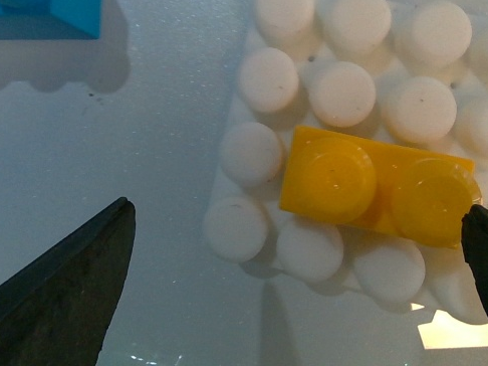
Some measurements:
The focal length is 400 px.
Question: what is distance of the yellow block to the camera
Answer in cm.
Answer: around 13.2cm

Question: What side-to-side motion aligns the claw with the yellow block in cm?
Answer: right by 3.4cm

